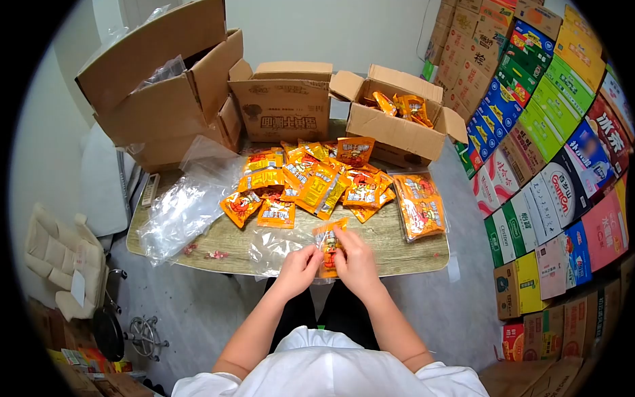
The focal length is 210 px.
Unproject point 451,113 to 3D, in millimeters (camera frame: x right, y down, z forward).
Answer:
(397, -257, 490)

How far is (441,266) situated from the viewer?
1.477 feet

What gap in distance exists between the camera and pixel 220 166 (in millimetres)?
563

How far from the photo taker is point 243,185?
1.674 ft

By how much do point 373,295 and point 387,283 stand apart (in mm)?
885

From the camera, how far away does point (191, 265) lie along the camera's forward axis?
455 millimetres

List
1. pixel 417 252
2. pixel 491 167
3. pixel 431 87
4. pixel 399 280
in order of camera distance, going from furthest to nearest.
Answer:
pixel 491 167, pixel 399 280, pixel 431 87, pixel 417 252

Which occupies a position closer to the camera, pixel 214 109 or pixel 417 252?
pixel 214 109

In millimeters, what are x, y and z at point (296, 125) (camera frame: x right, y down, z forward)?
(-62, -210, 575)

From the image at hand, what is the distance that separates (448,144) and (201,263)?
207.8cm

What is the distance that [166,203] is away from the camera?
488mm

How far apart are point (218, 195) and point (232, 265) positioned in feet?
0.632

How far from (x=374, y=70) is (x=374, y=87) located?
0.212 ft

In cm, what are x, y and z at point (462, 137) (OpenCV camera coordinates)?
(38.9, -16.9, 44.6)

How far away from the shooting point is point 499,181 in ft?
3.642

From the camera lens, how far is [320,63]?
581 mm

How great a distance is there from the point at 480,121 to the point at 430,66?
108.2 centimetres

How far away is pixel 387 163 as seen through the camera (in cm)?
59.4

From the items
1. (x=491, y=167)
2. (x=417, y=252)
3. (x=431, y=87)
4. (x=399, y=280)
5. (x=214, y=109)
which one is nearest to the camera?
(x=214, y=109)

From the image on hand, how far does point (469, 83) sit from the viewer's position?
50.78 inches

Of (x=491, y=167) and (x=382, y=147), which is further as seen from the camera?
(x=491, y=167)

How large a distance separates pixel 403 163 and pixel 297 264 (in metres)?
0.421

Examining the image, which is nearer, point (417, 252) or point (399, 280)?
point (417, 252)
